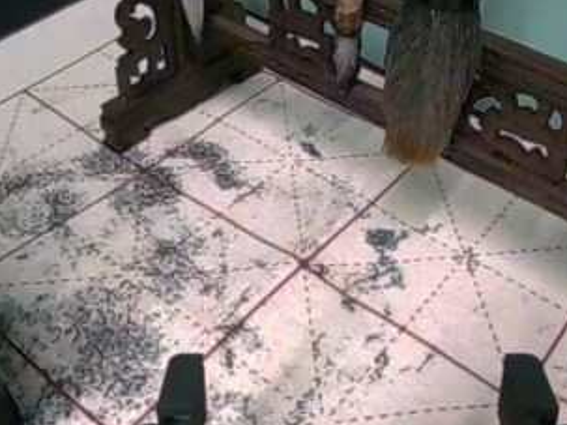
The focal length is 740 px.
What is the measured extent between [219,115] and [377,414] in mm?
184

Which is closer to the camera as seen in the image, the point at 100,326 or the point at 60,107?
the point at 100,326

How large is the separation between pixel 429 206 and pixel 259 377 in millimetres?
116

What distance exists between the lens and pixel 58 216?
0.333 meters

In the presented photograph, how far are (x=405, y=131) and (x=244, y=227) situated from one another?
9.8cm

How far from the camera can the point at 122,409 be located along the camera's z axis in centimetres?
26.7

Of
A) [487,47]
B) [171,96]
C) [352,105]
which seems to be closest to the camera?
[487,47]

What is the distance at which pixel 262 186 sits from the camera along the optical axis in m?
0.346

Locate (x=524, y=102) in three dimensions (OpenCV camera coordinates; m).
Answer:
(0.089, -0.041, 0.264)

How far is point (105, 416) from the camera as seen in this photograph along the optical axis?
265 millimetres

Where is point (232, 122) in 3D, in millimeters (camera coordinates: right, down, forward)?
(-26, -47, 381)

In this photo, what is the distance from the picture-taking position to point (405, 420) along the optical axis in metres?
0.262

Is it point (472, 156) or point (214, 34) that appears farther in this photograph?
point (214, 34)

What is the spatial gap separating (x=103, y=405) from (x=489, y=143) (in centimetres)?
16.7

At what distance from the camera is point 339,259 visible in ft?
1.033

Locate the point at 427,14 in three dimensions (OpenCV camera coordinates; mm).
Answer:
(45, -62, 224)

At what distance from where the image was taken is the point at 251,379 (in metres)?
0.274

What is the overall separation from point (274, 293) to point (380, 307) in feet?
0.141

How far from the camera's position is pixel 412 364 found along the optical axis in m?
0.278

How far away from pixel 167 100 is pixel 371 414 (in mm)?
189

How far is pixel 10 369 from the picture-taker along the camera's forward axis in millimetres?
278

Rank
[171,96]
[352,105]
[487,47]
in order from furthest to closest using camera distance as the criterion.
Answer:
1. [171,96]
2. [352,105]
3. [487,47]

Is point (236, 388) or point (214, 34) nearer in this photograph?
point (236, 388)
